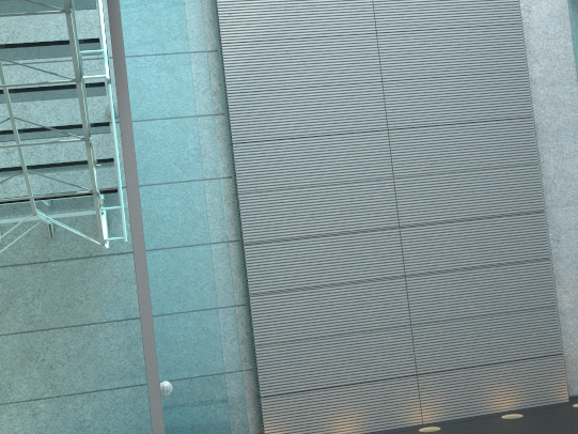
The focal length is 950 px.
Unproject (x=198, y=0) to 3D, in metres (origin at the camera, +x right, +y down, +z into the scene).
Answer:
(-0.39, -0.93, 4.10)

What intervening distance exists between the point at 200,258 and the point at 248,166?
1862mm

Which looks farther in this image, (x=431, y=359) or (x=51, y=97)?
(x=431, y=359)

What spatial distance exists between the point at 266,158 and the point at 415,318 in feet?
4.48

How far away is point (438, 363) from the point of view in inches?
233

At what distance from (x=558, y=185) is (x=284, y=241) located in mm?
1948

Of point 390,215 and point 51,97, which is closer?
point 51,97

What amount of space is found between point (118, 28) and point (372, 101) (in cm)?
386

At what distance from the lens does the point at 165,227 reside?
158 inches

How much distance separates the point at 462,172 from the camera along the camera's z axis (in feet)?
19.8

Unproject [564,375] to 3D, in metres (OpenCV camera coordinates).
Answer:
(1.78, 1.02, 6.06)

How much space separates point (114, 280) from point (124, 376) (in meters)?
0.59

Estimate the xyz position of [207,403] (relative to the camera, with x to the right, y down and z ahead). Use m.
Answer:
(-0.34, 0.78, 4.00)

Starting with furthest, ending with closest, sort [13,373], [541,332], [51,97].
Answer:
[541,332] → [13,373] → [51,97]

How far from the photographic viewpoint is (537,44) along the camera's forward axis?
6.38m

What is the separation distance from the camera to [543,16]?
640cm

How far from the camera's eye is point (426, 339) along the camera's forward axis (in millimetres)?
5927

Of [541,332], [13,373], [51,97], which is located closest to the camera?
[51,97]

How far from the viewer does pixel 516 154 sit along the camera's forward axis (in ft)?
20.0

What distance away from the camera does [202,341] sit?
4.01 metres

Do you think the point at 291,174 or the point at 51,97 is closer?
the point at 51,97

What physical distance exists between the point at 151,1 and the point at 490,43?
2.81 metres

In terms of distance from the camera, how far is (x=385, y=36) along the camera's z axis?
601 centimetres
